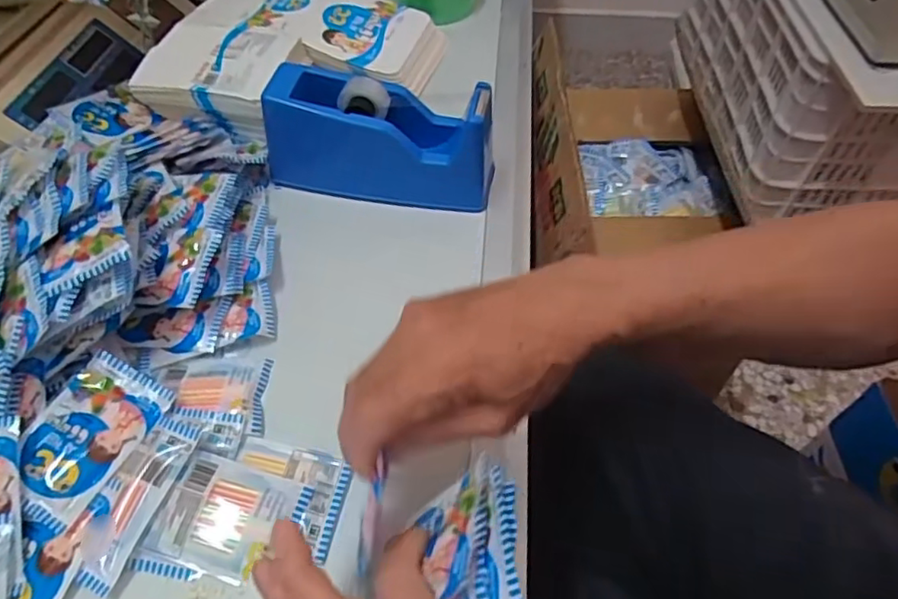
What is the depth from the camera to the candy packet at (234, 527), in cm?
37.5
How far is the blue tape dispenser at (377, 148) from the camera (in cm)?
54.4
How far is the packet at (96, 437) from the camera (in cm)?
39.4
